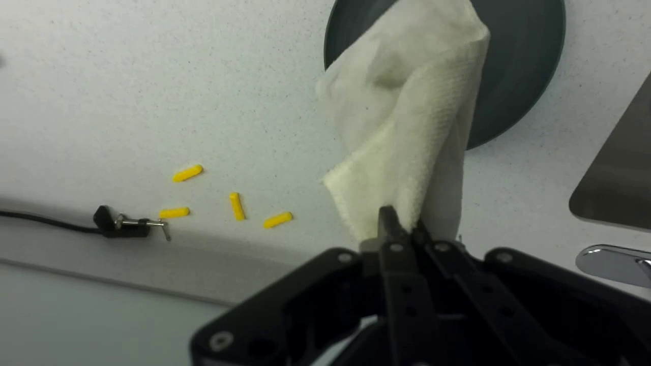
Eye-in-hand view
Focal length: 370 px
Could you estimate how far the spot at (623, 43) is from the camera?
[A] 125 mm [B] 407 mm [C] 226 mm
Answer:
[B] 407 mm
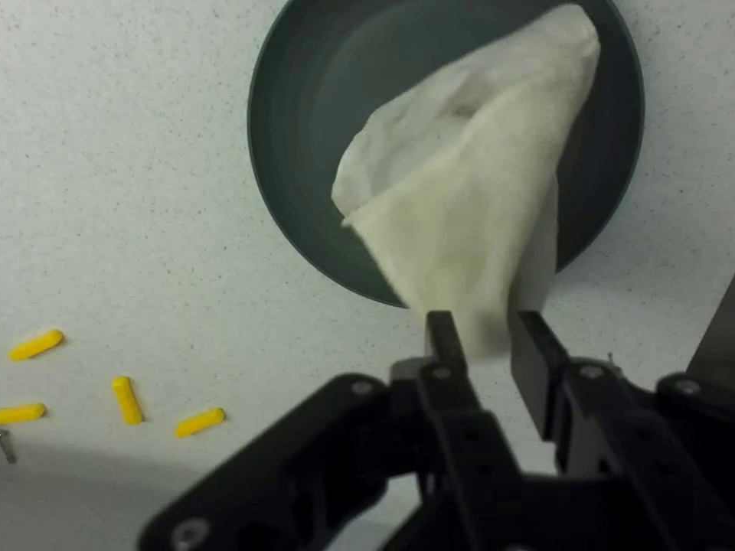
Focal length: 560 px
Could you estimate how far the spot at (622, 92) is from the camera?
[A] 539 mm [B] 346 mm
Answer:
[B] 346 mm
